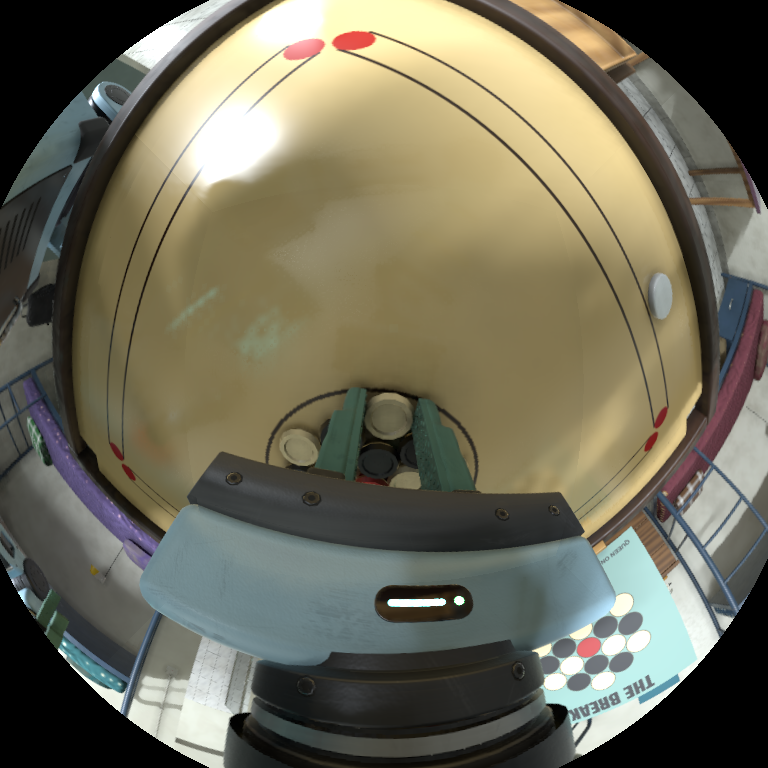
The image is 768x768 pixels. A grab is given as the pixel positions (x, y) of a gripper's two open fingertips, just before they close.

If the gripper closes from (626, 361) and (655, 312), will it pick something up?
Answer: No

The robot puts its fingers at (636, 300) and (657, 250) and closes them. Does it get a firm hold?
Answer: No

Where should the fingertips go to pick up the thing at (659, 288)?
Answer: [[653, 329], [658, 260]]

